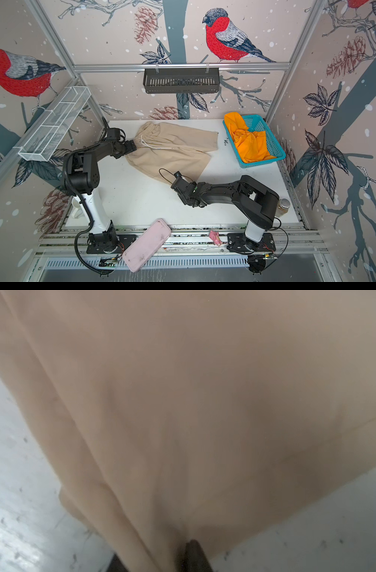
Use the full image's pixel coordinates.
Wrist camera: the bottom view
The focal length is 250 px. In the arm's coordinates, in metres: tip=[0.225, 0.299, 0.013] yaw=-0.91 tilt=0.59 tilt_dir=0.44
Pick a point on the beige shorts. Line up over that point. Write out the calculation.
Beige shorts: pixel (190, 343)
Where the gripper would land: (158, 553)
Gap right in the image: about 0.015 m
Gap up in the image: about 0.076 m
Image right, in the arm's axes = (cos(yaw), sin(yaw)) = (cos(-0.91), sin(-0.91)) = (0.614, -0.790)
Image up, in the arm's axes = (-sin(yaw), cos(yaw)) = (0.790, 0.614)
Move = gap right * image right + gap up * image up = 0.015 * (0.614, -0.790) + 0.076 * (0.790, 0.614) = (0.069, 0.035) m
New position = tip + move = (0.225, 0.299) + (0.069, 0.035) = (0.294, 0.334) m
Length of the move = sqrt(0.069^2 + 0.035^2) = 0.077 m
Lined up before moving (within 0.02 m)? 0.077 >= 0.02, so no
